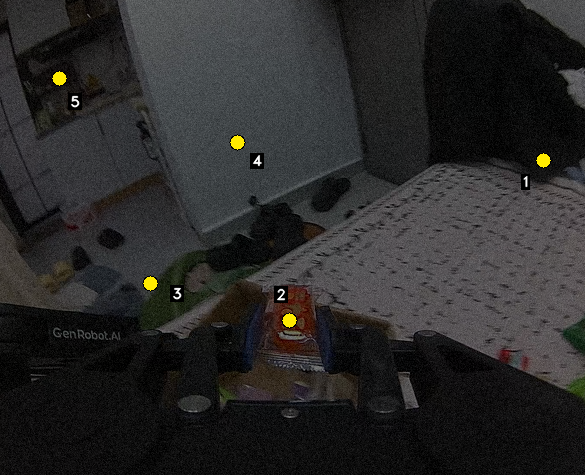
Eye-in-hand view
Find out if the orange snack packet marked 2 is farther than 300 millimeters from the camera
no

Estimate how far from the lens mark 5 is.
It's roughly 1868 millimeters from the lens.

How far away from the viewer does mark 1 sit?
Around 411 millimeters.

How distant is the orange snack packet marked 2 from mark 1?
About 536 millimeters, straight-line.

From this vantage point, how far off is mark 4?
I'd say 1293 millimeters.

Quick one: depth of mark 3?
The depth is 1271 millimeters.

